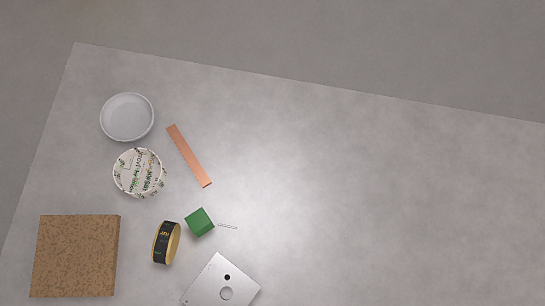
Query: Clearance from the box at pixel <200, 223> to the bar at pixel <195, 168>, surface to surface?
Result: 5.4 cm
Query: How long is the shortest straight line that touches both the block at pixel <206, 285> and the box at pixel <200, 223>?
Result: 4.9 cm
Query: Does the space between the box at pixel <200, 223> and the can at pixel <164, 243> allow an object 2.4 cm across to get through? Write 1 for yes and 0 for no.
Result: 0
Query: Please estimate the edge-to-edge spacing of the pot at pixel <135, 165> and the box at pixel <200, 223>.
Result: 9.9 cm
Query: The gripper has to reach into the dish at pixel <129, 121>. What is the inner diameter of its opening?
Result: 11.3 cm
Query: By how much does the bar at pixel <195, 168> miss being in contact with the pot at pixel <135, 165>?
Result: 4.5 cm
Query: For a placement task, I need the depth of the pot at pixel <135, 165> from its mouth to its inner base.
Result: 4.4 cm
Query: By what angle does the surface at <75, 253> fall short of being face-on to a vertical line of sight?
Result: 0°
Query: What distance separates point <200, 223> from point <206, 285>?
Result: 12.3 cm
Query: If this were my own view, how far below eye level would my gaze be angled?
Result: 73°
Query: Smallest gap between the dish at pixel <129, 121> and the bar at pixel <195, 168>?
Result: 2.9 cm
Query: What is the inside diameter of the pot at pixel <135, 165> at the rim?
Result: 9.7 cm
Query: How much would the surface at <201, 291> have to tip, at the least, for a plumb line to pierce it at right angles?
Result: 0°
